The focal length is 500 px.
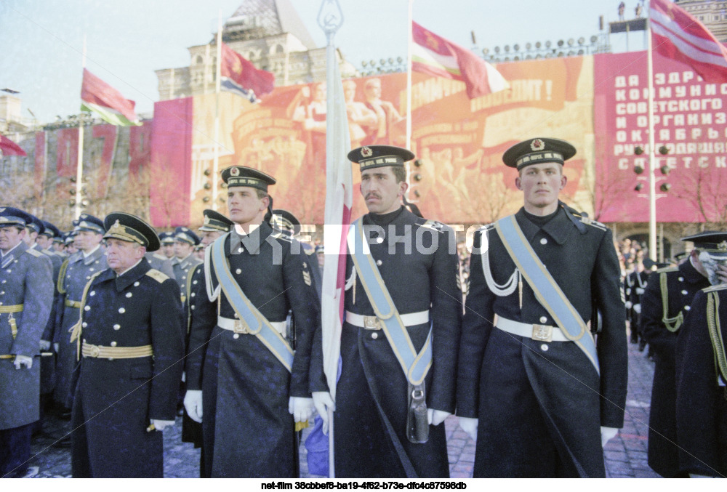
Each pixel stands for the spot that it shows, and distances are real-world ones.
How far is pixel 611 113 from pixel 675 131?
344cm

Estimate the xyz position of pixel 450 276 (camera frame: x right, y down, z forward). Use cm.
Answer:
(53, 19, 302)

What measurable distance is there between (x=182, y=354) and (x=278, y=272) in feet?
3.16

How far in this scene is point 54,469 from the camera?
171 inches

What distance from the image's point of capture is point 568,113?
2858 centimetres

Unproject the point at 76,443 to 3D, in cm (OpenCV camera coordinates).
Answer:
(-195, 135, 339)

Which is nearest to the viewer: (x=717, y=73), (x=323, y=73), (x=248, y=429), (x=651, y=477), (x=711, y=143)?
(x=248, y=429)

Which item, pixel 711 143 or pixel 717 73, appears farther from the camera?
pixel 711 143

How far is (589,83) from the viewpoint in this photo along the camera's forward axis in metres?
28.2

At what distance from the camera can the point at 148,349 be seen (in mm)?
3494

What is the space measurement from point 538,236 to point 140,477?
3036mm

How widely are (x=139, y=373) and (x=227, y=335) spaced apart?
696mm

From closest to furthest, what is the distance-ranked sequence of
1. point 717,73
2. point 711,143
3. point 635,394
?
point 635,394 → point 717,73 → point 711,143

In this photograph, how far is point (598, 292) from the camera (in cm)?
273

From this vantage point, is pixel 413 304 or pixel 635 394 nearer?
pixel 413 304

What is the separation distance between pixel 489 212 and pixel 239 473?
2391 centimetres

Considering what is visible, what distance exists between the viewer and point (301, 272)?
10.9 ft

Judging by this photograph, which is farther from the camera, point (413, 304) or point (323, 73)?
point (323, 73)

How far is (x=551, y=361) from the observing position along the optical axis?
8.66ft

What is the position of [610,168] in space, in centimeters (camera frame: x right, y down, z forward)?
(1353, -427, 2731)

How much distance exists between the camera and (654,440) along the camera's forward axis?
431 cm

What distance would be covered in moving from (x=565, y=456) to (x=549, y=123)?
2902 centimetres

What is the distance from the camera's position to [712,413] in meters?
3.33
